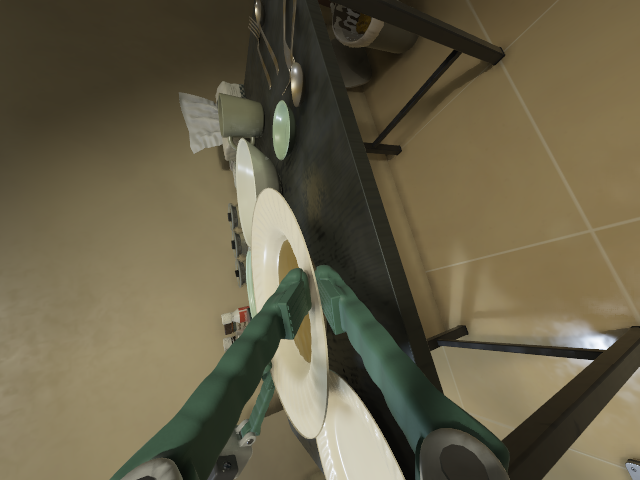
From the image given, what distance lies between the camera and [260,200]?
27.8cm

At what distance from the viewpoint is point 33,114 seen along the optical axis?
2.249ft

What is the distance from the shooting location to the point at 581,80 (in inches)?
23.72

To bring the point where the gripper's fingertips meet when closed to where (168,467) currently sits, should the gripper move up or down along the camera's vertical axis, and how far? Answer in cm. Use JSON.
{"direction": "down", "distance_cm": 2.5}

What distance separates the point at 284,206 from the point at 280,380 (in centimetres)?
22.2

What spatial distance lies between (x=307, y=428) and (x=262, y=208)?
0.735 feet

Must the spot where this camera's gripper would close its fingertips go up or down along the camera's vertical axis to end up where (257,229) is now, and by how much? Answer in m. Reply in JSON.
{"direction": "up", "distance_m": 0.048}

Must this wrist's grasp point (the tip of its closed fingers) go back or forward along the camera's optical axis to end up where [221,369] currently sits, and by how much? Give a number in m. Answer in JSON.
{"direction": "back", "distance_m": 0.079}

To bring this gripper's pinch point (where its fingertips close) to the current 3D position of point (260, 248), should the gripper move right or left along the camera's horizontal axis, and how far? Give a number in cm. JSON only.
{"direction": "left", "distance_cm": 7.8}

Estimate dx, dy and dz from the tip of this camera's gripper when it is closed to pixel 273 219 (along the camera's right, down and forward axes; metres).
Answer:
(-0.044, -0.056, 0.076)

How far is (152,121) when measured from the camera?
816 mm

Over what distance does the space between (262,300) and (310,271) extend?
21.5 centimetres

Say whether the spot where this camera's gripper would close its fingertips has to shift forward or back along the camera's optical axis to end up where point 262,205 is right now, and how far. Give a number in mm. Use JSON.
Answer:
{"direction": "forward", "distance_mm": 97}

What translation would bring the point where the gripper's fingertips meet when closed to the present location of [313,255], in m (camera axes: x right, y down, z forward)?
(-0.005, -0.009, 0.213)

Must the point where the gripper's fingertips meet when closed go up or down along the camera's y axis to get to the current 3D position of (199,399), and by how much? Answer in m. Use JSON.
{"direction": "down", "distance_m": 0.021}

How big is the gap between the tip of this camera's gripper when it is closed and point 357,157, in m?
0.163

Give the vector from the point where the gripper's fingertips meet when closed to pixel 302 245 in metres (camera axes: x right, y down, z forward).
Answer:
(-0.008, -0.030, 0.001)

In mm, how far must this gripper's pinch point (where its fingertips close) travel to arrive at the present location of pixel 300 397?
133

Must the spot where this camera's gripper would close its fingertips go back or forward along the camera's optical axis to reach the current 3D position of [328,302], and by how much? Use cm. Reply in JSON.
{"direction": "back", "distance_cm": 3.5}

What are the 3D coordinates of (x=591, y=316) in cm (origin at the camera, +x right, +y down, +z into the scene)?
(73.1, 20.6, 63.1)
